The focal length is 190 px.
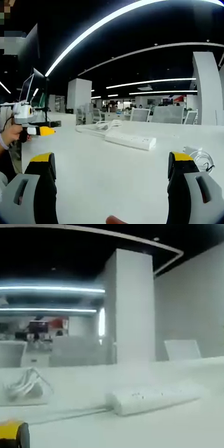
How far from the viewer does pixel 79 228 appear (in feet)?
8.234

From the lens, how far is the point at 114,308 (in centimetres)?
313.7

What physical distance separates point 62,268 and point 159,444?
4.185 meters

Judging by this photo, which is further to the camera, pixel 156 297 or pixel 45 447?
pixel 156 297

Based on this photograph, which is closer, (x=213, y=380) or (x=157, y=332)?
(x=213, y=380)

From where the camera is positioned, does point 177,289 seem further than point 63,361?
Yes

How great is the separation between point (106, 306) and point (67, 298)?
82.12 inches

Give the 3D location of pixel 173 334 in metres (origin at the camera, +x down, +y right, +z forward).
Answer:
(-0.029, 1.320, 3.820)

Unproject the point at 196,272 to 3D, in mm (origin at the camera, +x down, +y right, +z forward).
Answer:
(-1210, 1572, 3089)

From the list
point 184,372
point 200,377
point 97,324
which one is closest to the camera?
point 200,377

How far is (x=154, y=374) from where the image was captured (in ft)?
2.389

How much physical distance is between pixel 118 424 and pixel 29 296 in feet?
17.518

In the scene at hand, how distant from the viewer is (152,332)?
10.671 feet

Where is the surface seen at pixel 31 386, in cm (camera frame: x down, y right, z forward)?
(12.0, -19.6, 40.9)

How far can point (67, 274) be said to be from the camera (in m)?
4.169

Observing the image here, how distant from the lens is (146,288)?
324.0cm

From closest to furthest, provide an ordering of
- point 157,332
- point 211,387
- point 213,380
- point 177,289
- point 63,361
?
point 211,387 < point 213,380 < point 63,361 < point 177,289 < point 157,332

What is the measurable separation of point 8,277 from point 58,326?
200.8cm

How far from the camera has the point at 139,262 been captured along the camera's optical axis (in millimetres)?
3214

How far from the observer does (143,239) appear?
2833mm

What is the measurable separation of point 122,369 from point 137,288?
2520 mm

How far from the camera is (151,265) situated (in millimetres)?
3291

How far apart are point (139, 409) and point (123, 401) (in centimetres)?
3.3
